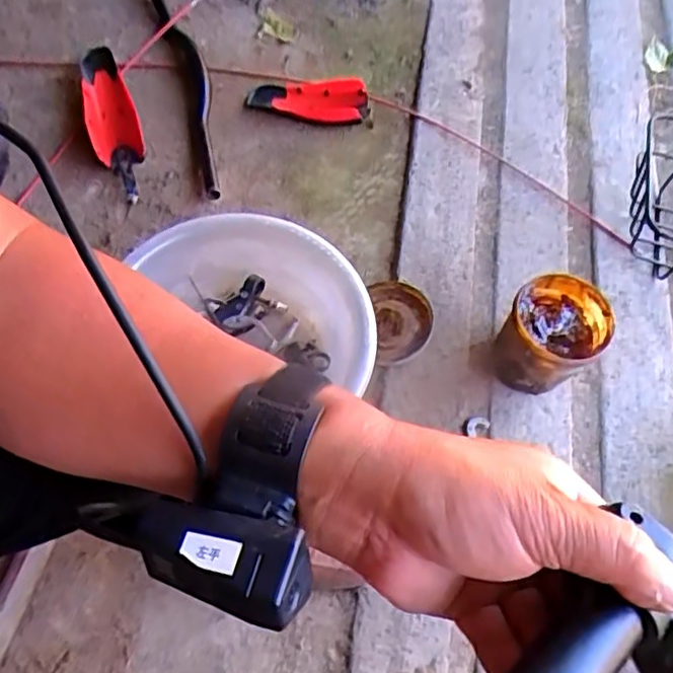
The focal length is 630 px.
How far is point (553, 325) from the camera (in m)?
0.831
